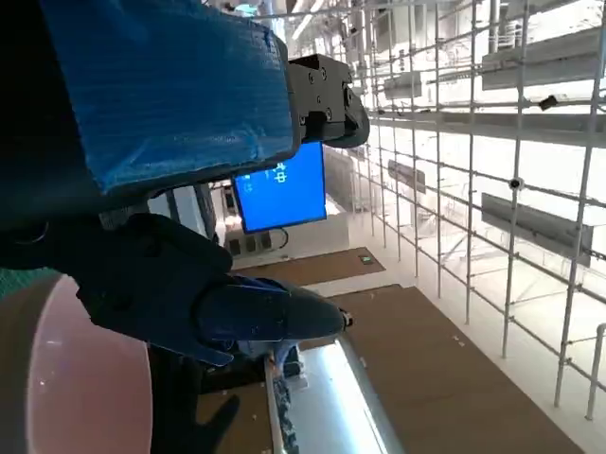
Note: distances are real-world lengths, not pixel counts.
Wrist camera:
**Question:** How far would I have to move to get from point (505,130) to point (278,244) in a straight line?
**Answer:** around 2.86 m

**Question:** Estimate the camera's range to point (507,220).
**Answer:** around 2.78 m

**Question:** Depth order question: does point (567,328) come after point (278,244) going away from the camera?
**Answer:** no

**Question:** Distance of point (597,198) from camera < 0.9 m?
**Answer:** no

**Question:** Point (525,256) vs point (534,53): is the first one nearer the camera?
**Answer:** no

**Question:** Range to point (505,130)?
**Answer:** around 2.61 m

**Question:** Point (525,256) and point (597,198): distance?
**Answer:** around 0.75 m

